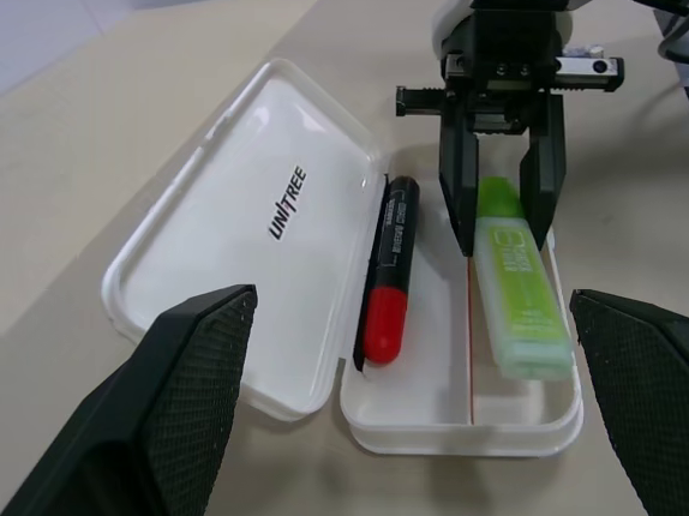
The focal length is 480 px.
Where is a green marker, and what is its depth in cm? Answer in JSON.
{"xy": [519, 297], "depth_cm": 17.3}
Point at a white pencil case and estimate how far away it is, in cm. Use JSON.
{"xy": [289, 210], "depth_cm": 21.4}
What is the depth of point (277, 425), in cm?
18.8
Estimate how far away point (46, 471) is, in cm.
5.4
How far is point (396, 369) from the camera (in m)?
0.197
